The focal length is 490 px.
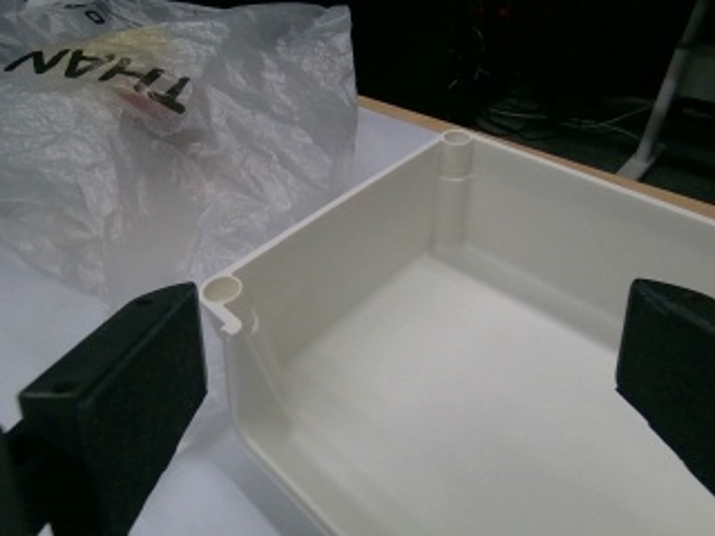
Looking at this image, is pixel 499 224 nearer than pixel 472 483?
No

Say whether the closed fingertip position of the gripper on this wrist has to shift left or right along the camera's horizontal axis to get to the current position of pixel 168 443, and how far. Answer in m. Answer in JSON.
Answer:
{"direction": "left", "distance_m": 0.042}

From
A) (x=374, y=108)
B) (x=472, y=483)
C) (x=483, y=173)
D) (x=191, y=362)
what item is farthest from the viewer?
(x=374, y=108)

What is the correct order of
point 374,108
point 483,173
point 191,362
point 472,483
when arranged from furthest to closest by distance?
point 374,108 > point 483,173 > point 472,483 > point 191,362

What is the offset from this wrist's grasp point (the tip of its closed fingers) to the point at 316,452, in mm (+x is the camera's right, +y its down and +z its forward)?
(-31, 84, 127)

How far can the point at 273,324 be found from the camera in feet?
0.831

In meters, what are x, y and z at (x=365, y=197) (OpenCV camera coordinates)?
(0.005, -0.039, 0.267)

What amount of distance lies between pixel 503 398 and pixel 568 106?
1.833 metres

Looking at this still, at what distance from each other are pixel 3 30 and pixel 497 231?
0.391 m

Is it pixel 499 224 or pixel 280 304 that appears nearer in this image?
pixel 280 304

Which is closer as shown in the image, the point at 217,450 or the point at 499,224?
the point at 217,450

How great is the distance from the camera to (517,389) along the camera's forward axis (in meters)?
0.259

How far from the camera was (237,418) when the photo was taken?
0.220m

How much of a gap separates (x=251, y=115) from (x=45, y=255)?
19.6cm

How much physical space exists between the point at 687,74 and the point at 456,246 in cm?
150.3

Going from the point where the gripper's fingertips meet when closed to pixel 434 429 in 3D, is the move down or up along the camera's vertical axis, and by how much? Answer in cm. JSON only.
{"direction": "down", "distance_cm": 7.5}

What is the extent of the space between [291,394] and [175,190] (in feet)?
0.406

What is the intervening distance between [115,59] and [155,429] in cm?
26.4

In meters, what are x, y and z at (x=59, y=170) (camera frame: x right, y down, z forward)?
(-0.149, -0.049, 0.244)

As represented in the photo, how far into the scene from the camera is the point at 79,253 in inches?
13.65

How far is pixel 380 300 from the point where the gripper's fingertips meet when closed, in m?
0.197

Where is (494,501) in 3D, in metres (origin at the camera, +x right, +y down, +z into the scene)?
(0.062, 0.106, 0.218)

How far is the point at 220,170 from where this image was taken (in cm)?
26.6

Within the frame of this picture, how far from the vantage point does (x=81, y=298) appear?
330 millimetres

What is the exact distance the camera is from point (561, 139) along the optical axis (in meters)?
1.759

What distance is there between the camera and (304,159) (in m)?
0.285

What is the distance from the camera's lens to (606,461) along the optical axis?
0.229 m
